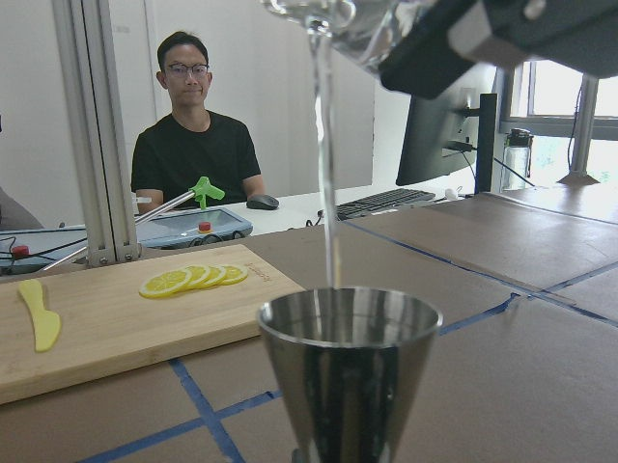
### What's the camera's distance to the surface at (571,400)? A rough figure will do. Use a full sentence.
Along the camera's viewing axis, the surface at (571,400) is 34 cm out.

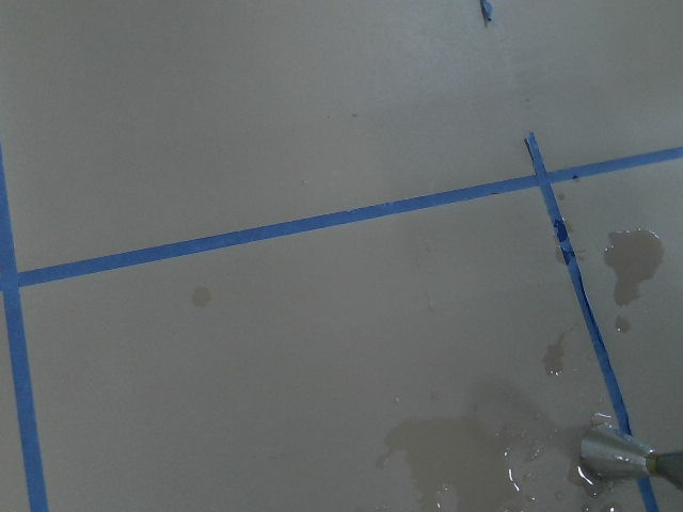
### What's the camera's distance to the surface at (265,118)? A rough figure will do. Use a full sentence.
Along the camera's viewing axis, the surface at (265,118) is 38 cm out.

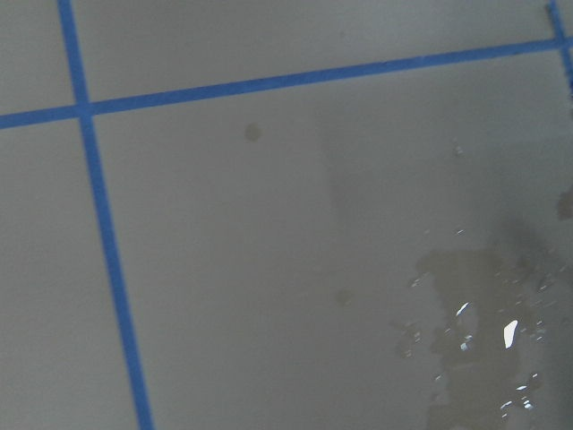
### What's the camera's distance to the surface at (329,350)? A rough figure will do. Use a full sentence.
Along the camera's viewing axis, the surface at (329,350) is 31 cm out.

